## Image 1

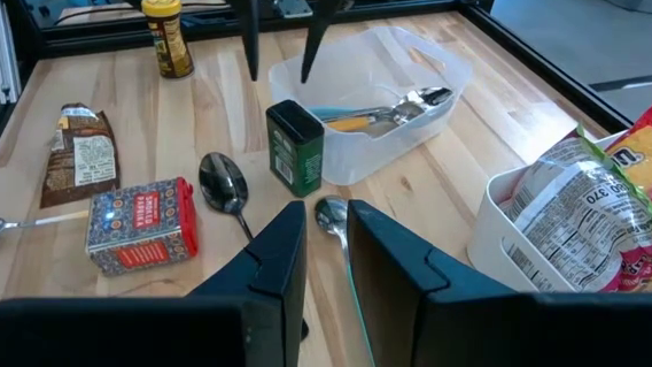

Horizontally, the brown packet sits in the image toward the left.
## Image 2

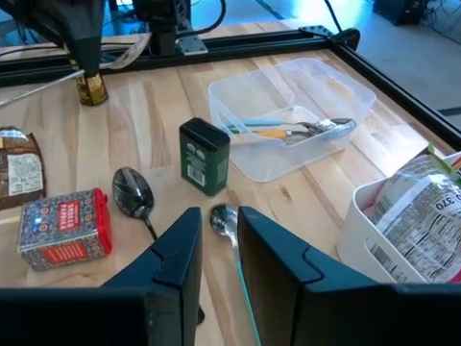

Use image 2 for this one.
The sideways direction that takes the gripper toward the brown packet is left.
